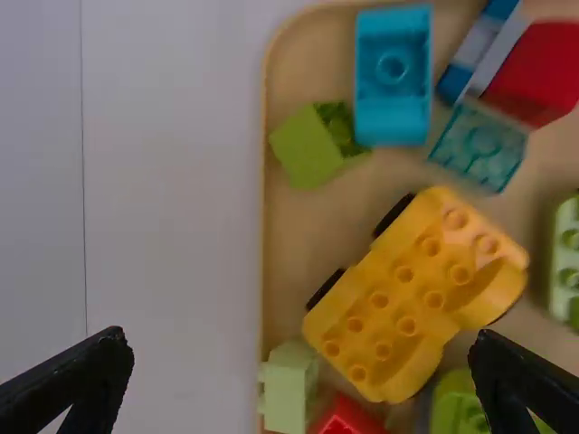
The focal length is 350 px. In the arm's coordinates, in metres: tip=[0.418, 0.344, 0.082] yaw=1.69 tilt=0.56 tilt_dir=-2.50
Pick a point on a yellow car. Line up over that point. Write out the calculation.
Yellow car: at (407, 289)
Going straight down, the gripper lands at: (344, 298)
Error right in the picture: about 0.028 m
Error up in the picture: about 0.004 m
Picture right, in the arm's axes = (cos(yaw), sin(yaw)) = (cos(1.69), sin(1.69)) = (-0.119, 0.993)
Picture up, in the arm's axes = (-sin(yaw), cos(yaw)) = (-0.993, -0.119)
Move = error right * picture right + error up * picture up = 0.028 * (-0.119, 0.993) + 0.004 * (-0.993, -0.119) = (-0.007, 0.027) m
Target = tip + move = (0.418, 0.344) + (-0.007, 0.027) = (0.411, 0.371) m
Length of the move = sqrt((-0.007)^2 + 0.027^2) = 0.028 m
Lined up before the move (within 0.02 m)? 0.028 >= 0.02, so no
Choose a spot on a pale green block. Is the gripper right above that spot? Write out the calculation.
Pale green block: at (287, 389)
Going straight down, the gripper lands at: (344, 298)
Error right in the picture: about -0.028 m
Error up in the picture: about -0.045 m
Picture right, in the arm's axes = (cos(yaw), sin(yaw)) = (cos(1.69), sin(1.69)) = (-0.119, 0.993)
Picture up, in the arm's axes = (-sin(yaw), cos(yaw)) = (-0.993, -0.119)
Move = error right * picture right + error up * picture up = -0.028 * (-0.119, 0.993) + (-0.045) * (-0.993, -0.119) = (0.048, -0.022) m
Target = tip + move = (0.418, 0.344) + (0.048, -0.022) = (0.466, 0.322) m
Length of the move = sqrt(0.048^2 + (-0.022)^2) = 0.053 m
Lined up (within 0.02 m)? 0.053 >= 0.02, so no
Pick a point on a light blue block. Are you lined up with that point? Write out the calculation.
Light blue block: at (393, 77)
Going straight down, the gripper lands at: (344, 298)
Error right in the picture: about 0.022 m
Error up in the picture: about 0.101 m
Picture right, in the arm's axes = (cos(yaw), sin(yaw)) = (cos(1.69), sin(1.69)) = (-0.119, 0.993)
Picture up, in the arm's axes = (-sin(yaw), cos(yaw)) = (-0.993, -0.119)
Move = error right * picture right + error up * picture up = 0.022 * (-0.119, 0.993) + 0.101 * (-0.993, -0.119) = (-0.103, 0.010) m
Target = tip + move = (0.418, 0.344) + (-0.103, 0.010) = (0.315, 0.354) m
Length of the move = sqrt((-0.103)^2 + 0.010^2) = 0.103 m
Lined up (within 0.02 m)? 0.103 >= 0.02, so no
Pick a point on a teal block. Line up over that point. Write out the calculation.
Teal block: at (479, 144)
Going straight down, the gripper lands at: (344, 298)
Error right in the picture: about 0.059 m
Error up in the picture: about 0.069 m
Picture right, in the arm's axes = (cos(yaw), sin(yaw)) = (cos(1.69), sin(1.69)) = (-0.119, 0.993)
Picture up, in the arm's axes = (-sin(yaw), cos(yaw)) = (-0.993, -0.119)
Move = error right * picture right + error up * picture up = 0.059 * (-0.119, 0.993) + 0.069 * (-0.993, -0.119) = (-0.076, 0.050) m
Target = tip + move = (0.418, 0.344) + (-0.076, 0.050) = (0.342, 0.394) m
Length of the move = sqrt((-0.076)^2 + 0.050^2) = 0.091 m
Lined up before the move (within 0.02 m)? 0.091 >= 0.02, so no
